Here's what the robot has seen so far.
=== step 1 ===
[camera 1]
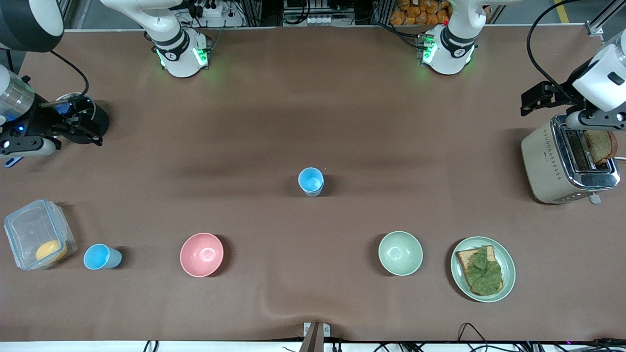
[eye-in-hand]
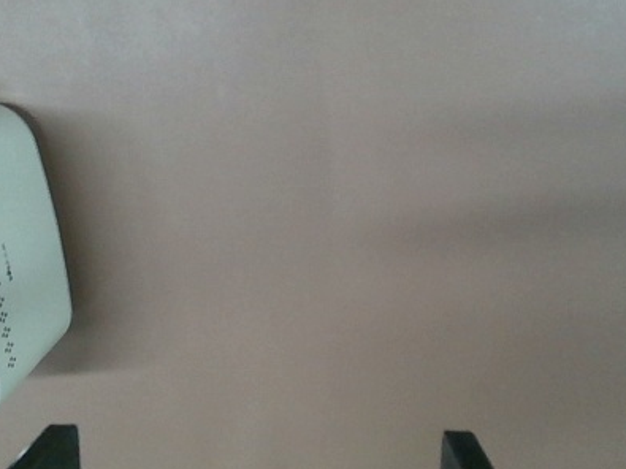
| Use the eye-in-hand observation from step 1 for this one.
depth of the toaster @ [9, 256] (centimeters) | 50.0 |
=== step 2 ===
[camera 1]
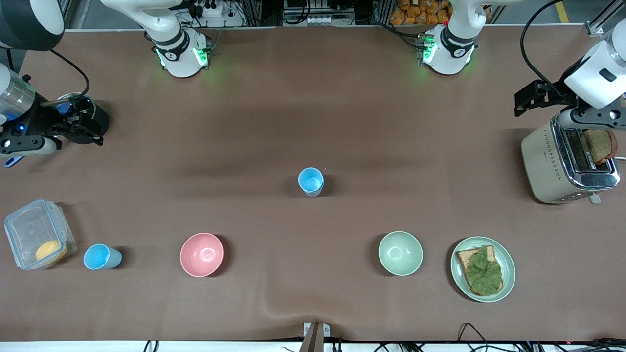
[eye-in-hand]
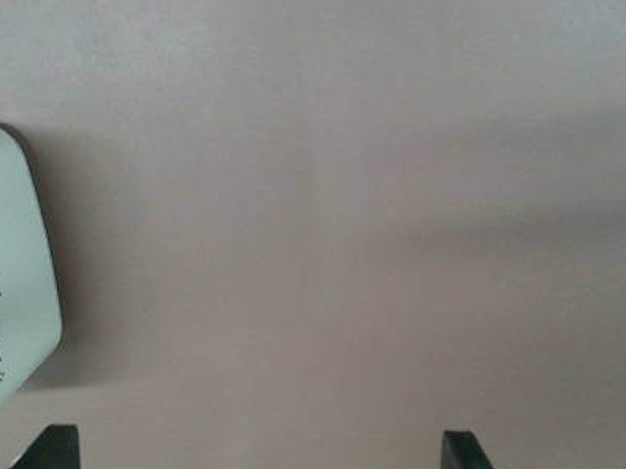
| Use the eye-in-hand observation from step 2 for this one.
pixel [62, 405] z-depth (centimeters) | 66.9 |
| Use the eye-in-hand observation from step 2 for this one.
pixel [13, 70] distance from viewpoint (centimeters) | 57.7 |
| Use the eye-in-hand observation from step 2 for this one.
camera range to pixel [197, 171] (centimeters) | 60.1 |
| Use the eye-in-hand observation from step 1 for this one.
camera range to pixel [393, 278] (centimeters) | 62.3 |
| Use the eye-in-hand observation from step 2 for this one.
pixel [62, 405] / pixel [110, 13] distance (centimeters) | 41.8 |
